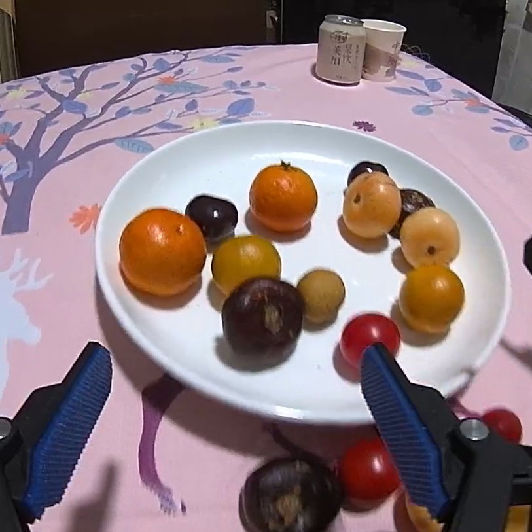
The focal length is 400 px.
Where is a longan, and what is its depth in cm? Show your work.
Location: (321, 296)
Edge pixels: (315, 268), (331, 322)
Size in pixels = sqrt((331 - 315)**2 + (322 - 268)**2) = 56 px
Real size ~ 3.0 cm
Depth = focal length * real size / size in pixels = 400 * 3.0 / 56 = 21.4 cm
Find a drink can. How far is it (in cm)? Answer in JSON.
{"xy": [341, 51], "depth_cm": 47.3}
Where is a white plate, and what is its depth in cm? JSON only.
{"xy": [176, 365], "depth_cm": 16.0}
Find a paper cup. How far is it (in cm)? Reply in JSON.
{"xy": [383, 49], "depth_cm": 48.9}
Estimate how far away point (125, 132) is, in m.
0.39
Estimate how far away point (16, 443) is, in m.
0.07
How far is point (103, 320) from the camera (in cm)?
22.1
